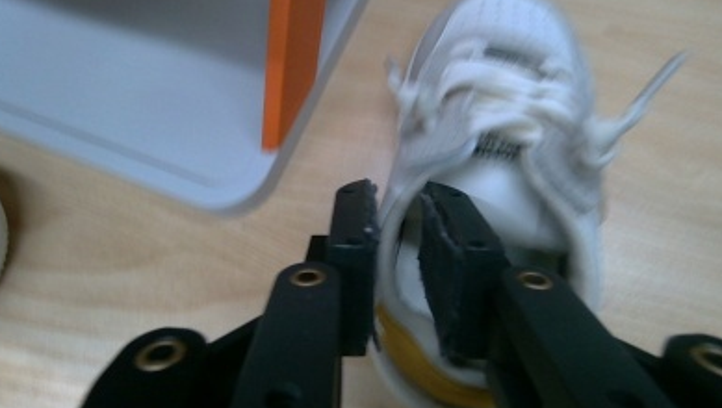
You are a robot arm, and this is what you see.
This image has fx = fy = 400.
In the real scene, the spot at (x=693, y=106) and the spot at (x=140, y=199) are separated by 241 millimetres, point to point.
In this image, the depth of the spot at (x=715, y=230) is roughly 154 millimetres.
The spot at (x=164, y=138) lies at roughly 170 millimetres from the camera.
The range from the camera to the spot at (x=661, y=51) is 182 millimetres.
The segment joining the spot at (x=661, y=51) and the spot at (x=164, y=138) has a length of 225 millimetres.
